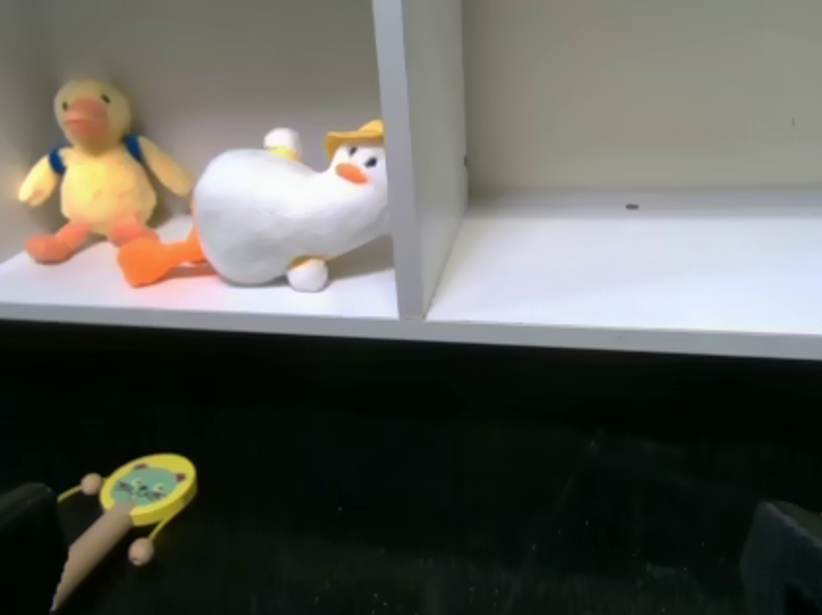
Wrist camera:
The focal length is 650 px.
Question: Say the move that gets the fingers lined up with the wooden handle at (113, 523). Use mm. A rough figure will do.
Answer: left: 129, down: 170

Question: left or right of the jaws: the rattle at (144, 492)
Answer: left

Question: how far r the fingers from the white goose plush at (288, 217)
Use mm. A rough figure will do. Digits only.
Answer: 259

Question: quick check: the yellow duck at (109, 193) left or right of the tool tip
Answer: left

Question: How far forward is the yellow duck at (109, 193), measured from the fingertips along where the gripper points? Use mm. A rough figure will do. Digits only.
Answer: 355

Question: how far forward must the claw go to be level with the wooden handle at (113, 523)
Use mm. A rough figure will do. Digits only.
Answer: 151

